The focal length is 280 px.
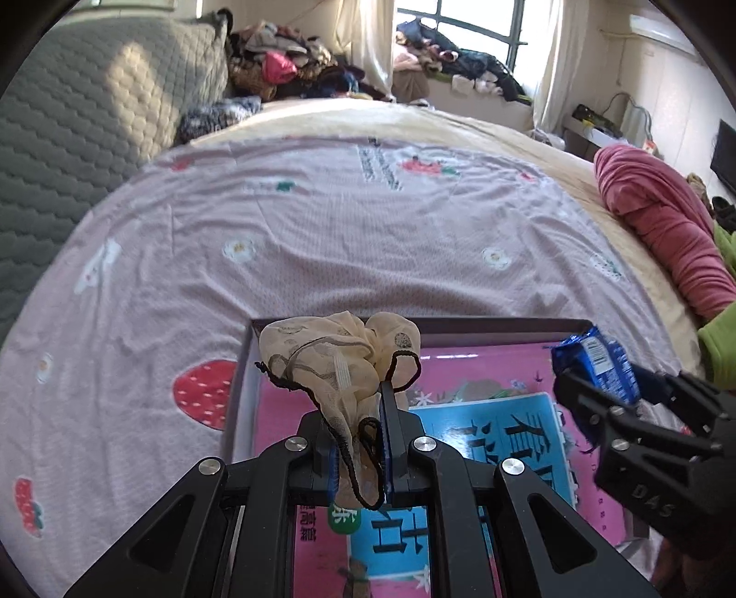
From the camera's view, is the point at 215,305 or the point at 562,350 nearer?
the point at 562,350

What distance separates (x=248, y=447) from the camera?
151mm

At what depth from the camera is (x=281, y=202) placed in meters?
0.321

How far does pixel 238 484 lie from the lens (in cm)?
6.3

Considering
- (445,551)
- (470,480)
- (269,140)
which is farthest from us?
(269,140)

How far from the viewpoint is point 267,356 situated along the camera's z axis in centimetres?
9.5

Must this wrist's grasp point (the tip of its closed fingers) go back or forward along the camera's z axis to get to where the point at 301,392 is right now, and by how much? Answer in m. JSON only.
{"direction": "forward", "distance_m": 0.054}

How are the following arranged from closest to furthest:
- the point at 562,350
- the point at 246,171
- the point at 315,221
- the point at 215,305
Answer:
1. the point at 562,350
2. the point at 215,305
3. the point at 315,221
4. the point at 246,171

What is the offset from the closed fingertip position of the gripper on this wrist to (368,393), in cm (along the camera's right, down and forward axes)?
(0.2, -0.9, -3.8)

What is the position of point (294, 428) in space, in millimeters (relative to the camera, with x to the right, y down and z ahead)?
(-44, 72, 169)

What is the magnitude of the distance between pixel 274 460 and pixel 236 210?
0.317 m

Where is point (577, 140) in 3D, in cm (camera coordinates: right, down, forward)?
(204.3, -166.2, 172.9)

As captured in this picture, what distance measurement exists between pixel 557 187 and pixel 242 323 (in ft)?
2.256

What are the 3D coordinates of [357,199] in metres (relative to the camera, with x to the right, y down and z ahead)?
(-0.008, -0.144, 0.334)

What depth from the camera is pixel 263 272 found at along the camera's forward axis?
0.806ft

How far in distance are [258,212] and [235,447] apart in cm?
26.0

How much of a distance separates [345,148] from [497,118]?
2389 mm

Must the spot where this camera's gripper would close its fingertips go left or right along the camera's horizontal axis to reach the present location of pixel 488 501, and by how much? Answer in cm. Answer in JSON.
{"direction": "right", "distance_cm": 3.5}

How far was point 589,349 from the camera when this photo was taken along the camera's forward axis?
11.9 centimetres

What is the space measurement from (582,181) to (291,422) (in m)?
1.055

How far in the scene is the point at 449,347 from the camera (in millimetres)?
215

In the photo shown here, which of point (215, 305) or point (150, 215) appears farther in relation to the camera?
point (150, 215)

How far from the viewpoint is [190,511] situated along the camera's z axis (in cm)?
4.9

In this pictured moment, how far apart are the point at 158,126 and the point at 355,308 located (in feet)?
2.812

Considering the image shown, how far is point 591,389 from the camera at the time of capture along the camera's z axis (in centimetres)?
10.5

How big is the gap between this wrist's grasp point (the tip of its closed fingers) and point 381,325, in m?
0.033

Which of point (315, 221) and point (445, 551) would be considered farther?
point (315, 221)
